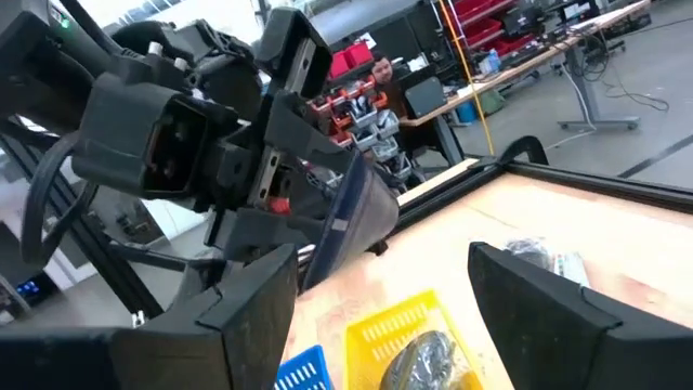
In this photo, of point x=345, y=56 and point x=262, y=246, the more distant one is point x=345, y=56.
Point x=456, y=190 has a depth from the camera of 689 mm.
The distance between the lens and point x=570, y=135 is 2912 mm.
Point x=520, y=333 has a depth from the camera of 79 mm.
